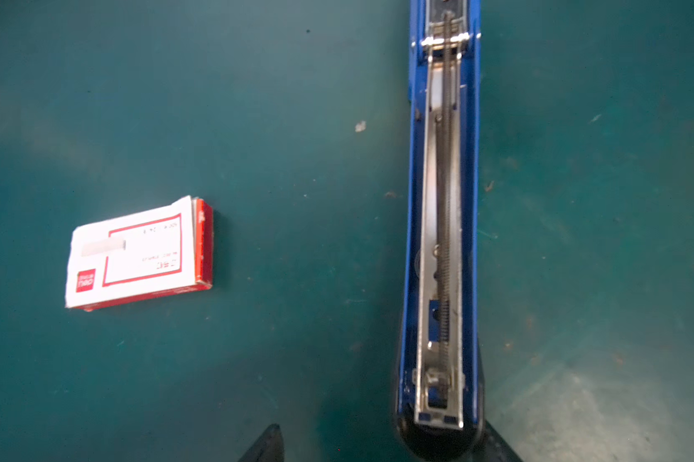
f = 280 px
Input: Can I get the width of the box, in m? Leave out the unit.
Output: 0.040
Input: how long is the thing, the box
(in m) Leave out the unit.
Output: 0.071
Input: Guess how far the box is from the lens. (in m) Leave out the unit.
Output: 0.126
